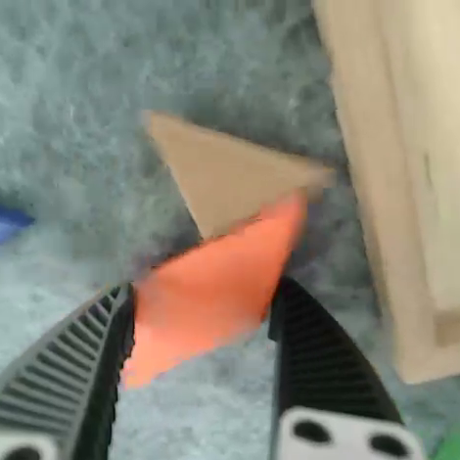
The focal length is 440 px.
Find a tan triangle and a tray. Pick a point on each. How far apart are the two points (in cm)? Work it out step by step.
Tan triangle: pixel (226, 171), depth ≈ 11.0 cm
Tray: pixel (417, 196), depth ≈ 11.0 cm
Difference in the image plane ≈ 4.8 cm
Depth difference = 11.0 − 11.0 = 0.0 cm
Total distance = √(difference in the image plane² + depth difference²) = √(4.8² + 0.0²) = 4.8 cm
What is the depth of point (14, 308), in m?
0.130
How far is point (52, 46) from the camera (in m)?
0.105
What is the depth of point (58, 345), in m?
0.095
